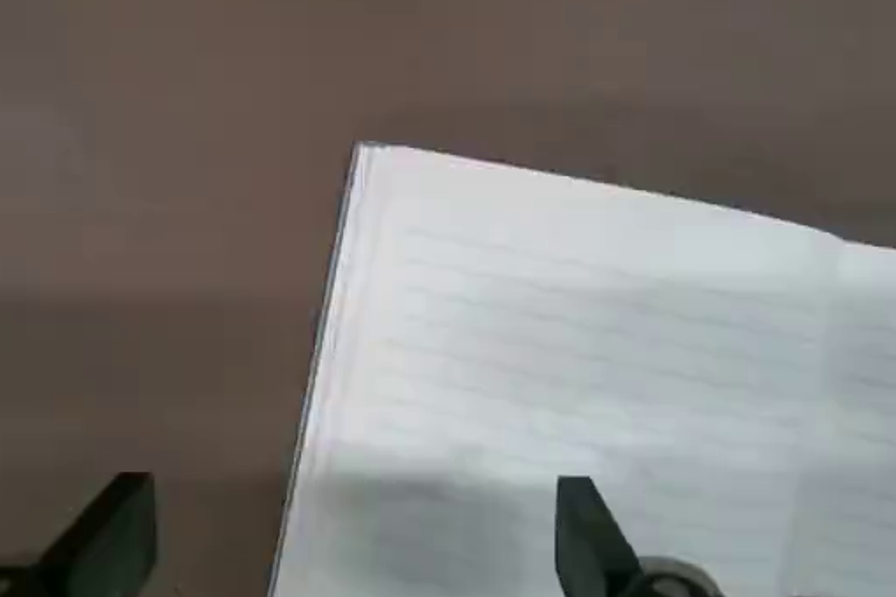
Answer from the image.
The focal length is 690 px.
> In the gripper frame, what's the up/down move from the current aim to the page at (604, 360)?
Up: 1.7 centimeters
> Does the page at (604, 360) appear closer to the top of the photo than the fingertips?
Yes
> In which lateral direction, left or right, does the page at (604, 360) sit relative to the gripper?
Right
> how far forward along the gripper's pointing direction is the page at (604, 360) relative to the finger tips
4.4 centimeters
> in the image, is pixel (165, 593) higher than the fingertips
No
